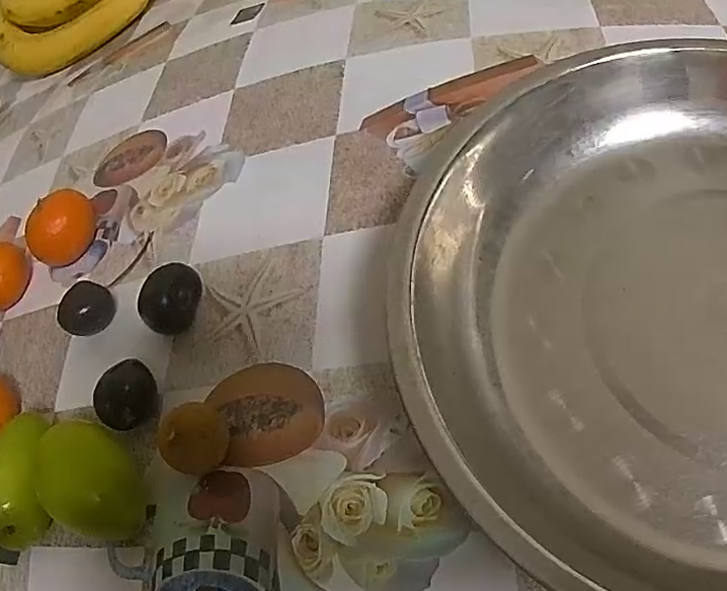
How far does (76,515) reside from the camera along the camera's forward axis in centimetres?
19.3

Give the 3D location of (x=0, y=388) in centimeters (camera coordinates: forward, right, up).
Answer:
(25.7, -17.4, -3.3)

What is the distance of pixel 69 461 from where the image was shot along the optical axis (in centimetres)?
20.0

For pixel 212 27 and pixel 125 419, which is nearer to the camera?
pixel 125 419

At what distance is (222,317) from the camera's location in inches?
9.93

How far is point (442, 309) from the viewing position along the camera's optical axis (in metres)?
0.196

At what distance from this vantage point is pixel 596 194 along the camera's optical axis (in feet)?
0.739

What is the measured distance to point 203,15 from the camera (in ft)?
1.390

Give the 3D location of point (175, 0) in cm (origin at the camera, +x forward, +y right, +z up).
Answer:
(46.9, -16.8, 25.1)

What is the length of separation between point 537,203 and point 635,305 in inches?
2.19

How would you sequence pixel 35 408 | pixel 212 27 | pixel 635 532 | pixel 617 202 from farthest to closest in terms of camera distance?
1. pixel 212 27
2. pixel 35 408
3. pixel 617 202
4. pixel 635 532

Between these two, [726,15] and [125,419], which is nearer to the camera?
[125,419]

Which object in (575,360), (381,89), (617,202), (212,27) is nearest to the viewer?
(575,360)

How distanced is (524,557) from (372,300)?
0.120 m

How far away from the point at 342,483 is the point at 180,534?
6.4 centimetres

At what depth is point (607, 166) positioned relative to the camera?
23.1cm

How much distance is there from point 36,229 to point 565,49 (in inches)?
10.91

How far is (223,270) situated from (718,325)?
19.8 centimetres

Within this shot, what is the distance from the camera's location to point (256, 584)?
0.185 m

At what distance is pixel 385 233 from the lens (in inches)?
9.76

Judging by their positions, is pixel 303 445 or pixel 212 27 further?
pixel 212 27

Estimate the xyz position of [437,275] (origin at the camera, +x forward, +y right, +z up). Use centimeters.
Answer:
(20.1, 2.4, 0.6)

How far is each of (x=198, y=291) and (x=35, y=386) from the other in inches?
4.09
